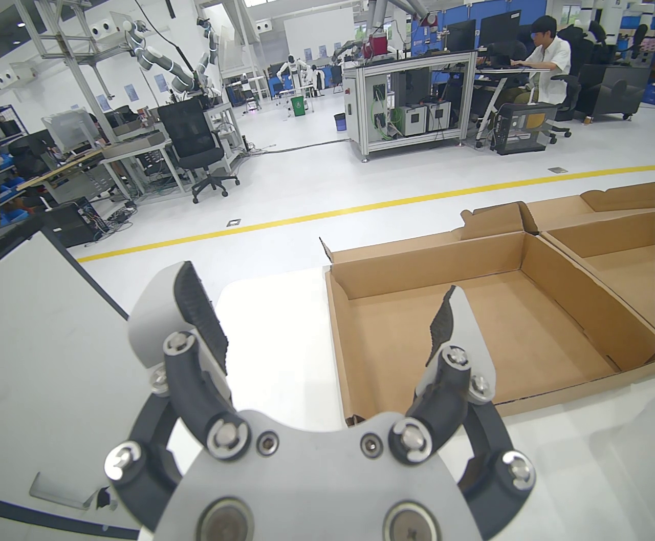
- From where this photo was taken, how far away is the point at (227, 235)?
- 214 cm
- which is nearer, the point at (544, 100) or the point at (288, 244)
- the point at (288, 244)
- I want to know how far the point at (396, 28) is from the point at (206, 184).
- 370 cm
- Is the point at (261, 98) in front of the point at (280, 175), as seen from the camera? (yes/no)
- no
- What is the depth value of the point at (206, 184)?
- 303 cm
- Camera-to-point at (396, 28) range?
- 346 cm
